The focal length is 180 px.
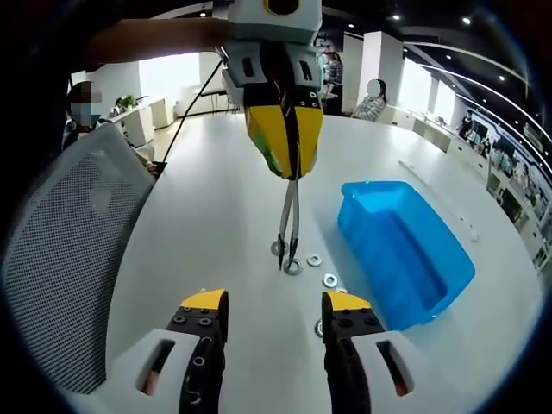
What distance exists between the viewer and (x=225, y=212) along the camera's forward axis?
0.230m

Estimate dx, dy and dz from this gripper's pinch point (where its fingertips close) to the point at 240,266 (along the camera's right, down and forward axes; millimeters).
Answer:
(-40, -6, 46)

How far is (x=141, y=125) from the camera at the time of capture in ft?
7.210

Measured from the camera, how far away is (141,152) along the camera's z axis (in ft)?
2.560

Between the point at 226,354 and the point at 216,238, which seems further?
the point at 216,238

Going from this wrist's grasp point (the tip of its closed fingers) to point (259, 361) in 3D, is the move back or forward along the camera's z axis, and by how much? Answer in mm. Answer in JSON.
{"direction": "back", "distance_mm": 21}

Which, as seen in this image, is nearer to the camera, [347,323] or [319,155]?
[347,323]

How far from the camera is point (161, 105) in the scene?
9.014ft

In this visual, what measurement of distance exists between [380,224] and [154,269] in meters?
0.283

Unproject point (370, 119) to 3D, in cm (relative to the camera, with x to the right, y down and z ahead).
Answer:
(103.7, -101.4, 165.1)

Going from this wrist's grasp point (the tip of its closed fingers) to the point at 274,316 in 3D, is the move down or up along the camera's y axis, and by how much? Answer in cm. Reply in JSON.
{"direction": "down", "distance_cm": 2.8}

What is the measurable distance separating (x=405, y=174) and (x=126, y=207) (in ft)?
1.844

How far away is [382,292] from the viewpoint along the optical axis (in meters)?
0.134

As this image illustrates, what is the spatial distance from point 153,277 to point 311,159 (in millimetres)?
187

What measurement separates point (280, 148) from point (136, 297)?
194mm

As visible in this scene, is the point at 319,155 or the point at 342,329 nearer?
the point at 342,329

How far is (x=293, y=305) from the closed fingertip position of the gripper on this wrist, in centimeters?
3.1

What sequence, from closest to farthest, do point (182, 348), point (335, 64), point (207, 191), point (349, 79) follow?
point (182, 348), point (207, 191), point (335, 64), point (349, 79)

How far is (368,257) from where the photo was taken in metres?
0.157

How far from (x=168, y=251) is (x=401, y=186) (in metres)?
0.312

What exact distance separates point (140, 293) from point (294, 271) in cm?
16.4

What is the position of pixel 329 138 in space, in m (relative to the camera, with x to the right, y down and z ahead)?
(0.147, -0.201, 0.465)

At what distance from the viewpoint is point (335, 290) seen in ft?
0.509

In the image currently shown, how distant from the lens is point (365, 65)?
2.765 meters

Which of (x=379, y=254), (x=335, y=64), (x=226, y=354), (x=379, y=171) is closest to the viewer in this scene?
(x=226, y=354)

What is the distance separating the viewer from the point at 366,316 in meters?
0.068

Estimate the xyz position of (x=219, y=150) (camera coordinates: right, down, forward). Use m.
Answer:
(-0.128, -0.134, 0.377)
